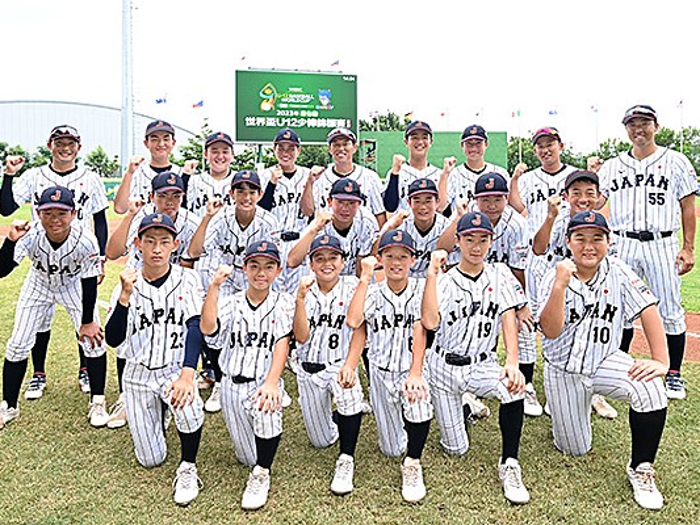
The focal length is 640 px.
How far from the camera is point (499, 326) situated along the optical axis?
375 cm

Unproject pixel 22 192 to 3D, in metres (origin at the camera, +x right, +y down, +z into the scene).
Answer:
(-2.31, -0.50, 4.55)

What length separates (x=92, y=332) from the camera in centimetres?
428

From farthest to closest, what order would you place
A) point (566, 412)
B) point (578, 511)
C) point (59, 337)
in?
point (59, 337) → point (566, 412) → point (578, 511)

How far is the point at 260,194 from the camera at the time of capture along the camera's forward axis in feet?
15.2

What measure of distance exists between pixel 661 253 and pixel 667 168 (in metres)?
0.60

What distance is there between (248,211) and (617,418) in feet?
9.50

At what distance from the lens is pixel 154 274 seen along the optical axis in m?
3.70

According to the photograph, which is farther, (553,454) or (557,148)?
(557,148)

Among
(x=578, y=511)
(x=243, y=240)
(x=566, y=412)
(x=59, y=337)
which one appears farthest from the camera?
(x=59, y=337)

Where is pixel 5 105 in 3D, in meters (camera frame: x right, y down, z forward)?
(-29.45, -13.43, 55.09)

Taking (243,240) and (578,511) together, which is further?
(243,240)

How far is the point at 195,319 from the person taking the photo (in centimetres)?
360

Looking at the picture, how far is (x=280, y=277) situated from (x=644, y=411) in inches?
102

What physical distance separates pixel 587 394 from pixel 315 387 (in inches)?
60.8

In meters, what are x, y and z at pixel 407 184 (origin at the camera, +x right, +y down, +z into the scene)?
(0.45, -0.60, 4.97)

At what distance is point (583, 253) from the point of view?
11.6 ft

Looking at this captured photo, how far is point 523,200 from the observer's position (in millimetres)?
4990

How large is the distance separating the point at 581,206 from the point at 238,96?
1771 centimetres

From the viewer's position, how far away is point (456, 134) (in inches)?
1469

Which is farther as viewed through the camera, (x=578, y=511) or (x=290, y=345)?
(x=290, y=345)

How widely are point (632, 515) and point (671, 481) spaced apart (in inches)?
19.0

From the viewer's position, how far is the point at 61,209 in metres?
3.99
